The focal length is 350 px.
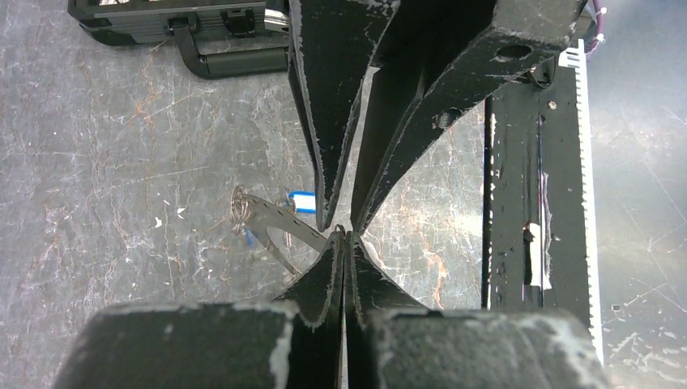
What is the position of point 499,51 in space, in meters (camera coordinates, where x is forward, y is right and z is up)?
(0.080, 0.035, 0.033)

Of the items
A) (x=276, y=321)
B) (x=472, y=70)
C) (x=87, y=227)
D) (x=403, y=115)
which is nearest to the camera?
(x=276, y=321)

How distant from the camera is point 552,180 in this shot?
1.357 feet

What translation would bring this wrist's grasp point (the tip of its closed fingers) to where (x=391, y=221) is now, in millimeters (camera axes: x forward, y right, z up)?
(237, 49, -10)

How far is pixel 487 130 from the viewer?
0.43 metres

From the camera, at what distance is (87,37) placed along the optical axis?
40.9cm

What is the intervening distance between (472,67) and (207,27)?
15.20 inches

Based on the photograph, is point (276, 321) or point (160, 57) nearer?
point (276, 321)

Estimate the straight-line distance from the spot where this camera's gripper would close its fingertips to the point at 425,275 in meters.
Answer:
0.25

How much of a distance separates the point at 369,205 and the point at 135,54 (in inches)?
15.98

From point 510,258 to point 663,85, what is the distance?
330mm

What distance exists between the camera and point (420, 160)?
0.41 m

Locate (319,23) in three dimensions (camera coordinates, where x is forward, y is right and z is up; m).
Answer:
(0.076, -0.006, 0.038)

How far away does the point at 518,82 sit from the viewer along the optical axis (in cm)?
44.4

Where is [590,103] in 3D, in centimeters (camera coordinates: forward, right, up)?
(44.7, 31.2, 11.9)

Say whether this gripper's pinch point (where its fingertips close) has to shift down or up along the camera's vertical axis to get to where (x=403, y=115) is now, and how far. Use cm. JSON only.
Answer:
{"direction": "up", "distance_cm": 4.4}

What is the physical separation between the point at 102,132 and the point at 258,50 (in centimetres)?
19.4

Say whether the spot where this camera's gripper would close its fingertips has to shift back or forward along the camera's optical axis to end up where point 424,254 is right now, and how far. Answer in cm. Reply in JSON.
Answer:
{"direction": "forward", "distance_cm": 23.2}

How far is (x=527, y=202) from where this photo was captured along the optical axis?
0.41 meters

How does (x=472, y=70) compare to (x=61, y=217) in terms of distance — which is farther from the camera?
(x=61, y=217)

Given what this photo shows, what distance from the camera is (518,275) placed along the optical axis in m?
0.38

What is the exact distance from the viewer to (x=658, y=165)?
43.1 cm

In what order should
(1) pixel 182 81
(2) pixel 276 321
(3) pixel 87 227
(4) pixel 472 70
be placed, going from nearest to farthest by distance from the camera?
(2) pixel 276 321
(4) pixel 472 70
(3) pixel 87 227
(1) pixel 182 81

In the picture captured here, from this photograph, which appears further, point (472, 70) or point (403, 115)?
point (403, 115)

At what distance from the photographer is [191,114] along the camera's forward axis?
397 millimetres

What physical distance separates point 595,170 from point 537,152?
7.6 cm

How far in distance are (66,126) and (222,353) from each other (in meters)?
0.47
